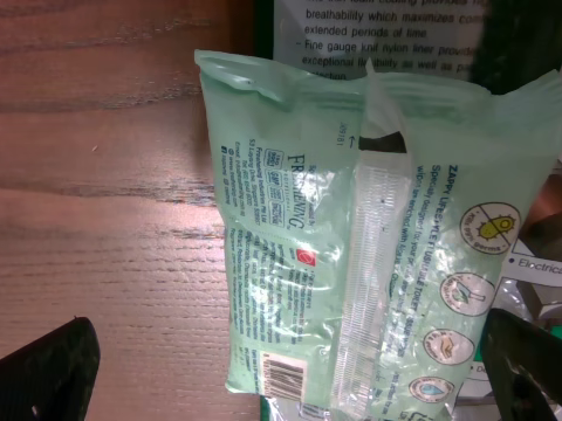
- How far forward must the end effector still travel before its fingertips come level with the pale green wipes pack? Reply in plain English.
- Along the tool axis, the pale green wipes pack sits beyond the tool tip by 0.4 in.
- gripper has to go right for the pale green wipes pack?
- Yes.
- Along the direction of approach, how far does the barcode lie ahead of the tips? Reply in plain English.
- Moving straight along its axis, the tool tip reaches the level of the barcode after 0.9 in.
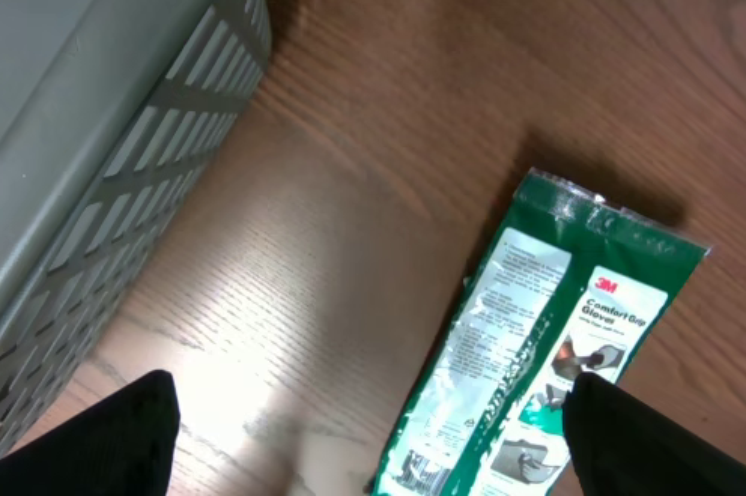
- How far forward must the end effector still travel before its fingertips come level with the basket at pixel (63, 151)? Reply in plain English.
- Along the tool axis, the basket at pixel (63, 151) sits beyond the tool tip by 2.5 in.
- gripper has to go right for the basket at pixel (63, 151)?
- No.
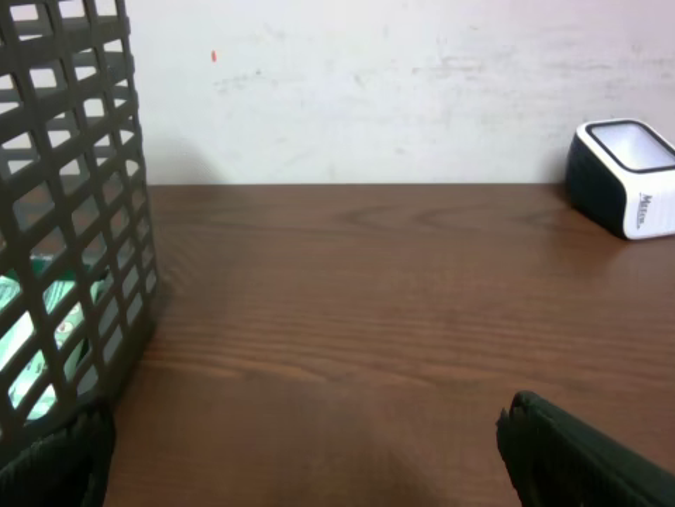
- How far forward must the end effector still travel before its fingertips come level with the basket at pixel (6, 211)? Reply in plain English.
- Along the tool axis, the basket sits beyond the tool tip by 4.2 in.
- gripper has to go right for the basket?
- No.
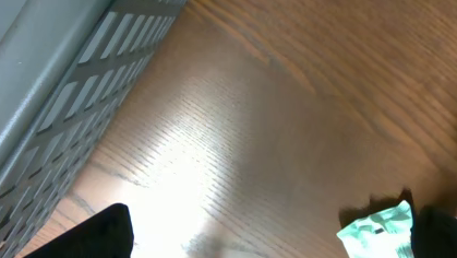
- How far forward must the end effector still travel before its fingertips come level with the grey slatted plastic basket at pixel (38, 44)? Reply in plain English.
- Along the tool axis, the grey slatted plastic basket at pixel (38, 44) sits beyond the tool tip by 1.4 in.
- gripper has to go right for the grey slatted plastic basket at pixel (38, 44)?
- No.
